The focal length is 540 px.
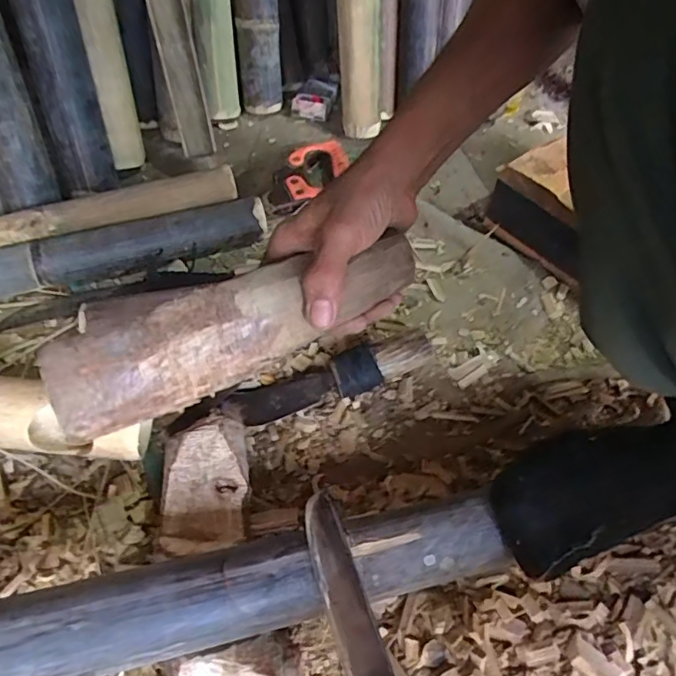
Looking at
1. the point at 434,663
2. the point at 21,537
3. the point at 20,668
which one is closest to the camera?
the point at 20,668

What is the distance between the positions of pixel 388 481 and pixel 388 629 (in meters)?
0.128

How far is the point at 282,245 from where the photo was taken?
0.389m

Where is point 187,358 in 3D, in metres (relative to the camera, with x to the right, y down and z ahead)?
(-0.092, 0.012, 0.333)

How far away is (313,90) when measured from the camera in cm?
92.0

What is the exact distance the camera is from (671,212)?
25.3cm

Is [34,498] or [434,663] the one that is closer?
[434,663]

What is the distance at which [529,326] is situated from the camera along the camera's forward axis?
25.76 inches

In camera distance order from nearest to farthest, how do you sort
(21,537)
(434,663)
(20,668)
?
(20,668), (434,663), (21,537)

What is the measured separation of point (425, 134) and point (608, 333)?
17.9 cm

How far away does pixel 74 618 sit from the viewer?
34.9 centimetres

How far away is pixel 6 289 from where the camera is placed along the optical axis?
625 millimetres

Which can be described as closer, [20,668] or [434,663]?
[20,668]

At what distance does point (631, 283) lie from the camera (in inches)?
11.74

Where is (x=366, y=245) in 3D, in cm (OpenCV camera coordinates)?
(2.0, -6.3, 36.8)

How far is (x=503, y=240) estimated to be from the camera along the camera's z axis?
28.53 inches

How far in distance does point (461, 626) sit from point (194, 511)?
0.241m

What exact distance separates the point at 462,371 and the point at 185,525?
1.076ft

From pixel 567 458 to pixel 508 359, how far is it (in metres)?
0.187

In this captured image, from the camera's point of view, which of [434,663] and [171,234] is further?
[171,234]

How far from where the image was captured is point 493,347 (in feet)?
2.065

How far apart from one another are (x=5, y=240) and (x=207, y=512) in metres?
0.417

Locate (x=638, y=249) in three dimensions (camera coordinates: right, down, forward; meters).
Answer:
(0.155, -0.046, 0.280)
